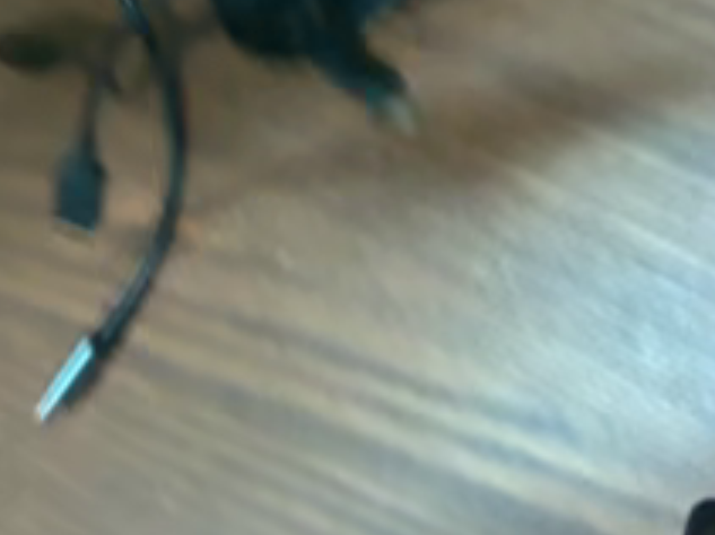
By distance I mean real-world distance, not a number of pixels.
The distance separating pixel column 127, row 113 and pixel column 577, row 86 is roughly 6 inches.
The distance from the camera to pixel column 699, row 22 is 13 inches.
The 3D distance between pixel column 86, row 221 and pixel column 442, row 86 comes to 5 inches.
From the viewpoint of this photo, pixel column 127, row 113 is 15 inches away.
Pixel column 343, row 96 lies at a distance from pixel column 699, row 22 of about 4 inches.
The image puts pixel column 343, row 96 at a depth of 14 inches.
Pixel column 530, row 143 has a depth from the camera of 13 inches.
